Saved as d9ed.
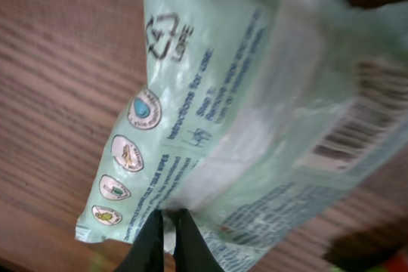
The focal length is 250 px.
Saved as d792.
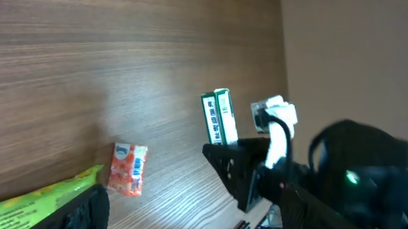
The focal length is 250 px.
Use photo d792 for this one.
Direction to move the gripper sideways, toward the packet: left.
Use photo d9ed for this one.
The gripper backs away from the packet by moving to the left.
